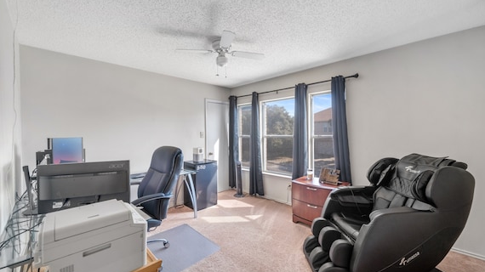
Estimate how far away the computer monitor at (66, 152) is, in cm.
232.8
